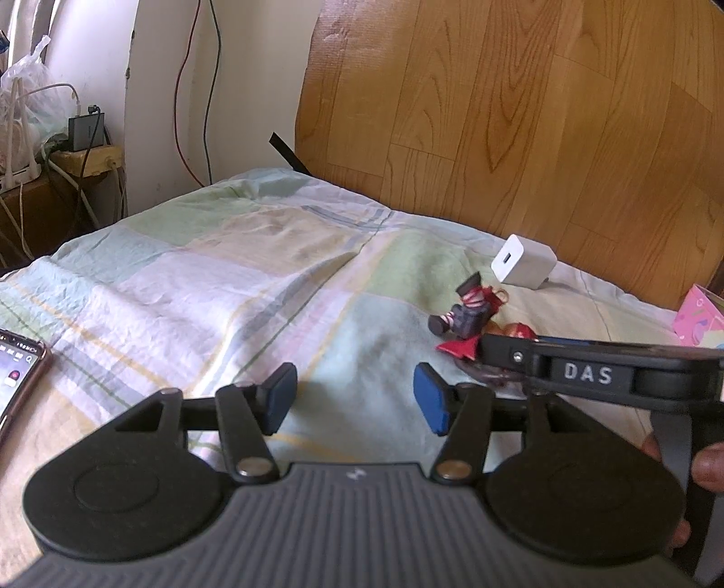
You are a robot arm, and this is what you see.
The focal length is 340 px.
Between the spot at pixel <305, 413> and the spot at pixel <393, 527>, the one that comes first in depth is the spot at pixel <393, 527>.
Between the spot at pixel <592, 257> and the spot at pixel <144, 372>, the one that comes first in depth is the spot at pixel <144, 372>.
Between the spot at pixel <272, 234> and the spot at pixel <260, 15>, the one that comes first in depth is the spot at pixel <272, 234>.
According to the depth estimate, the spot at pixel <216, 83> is 44.9 cm from the camera.
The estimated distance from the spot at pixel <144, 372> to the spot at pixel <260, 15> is 52.3 cm.
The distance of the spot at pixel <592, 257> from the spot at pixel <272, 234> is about 42.3 cm.
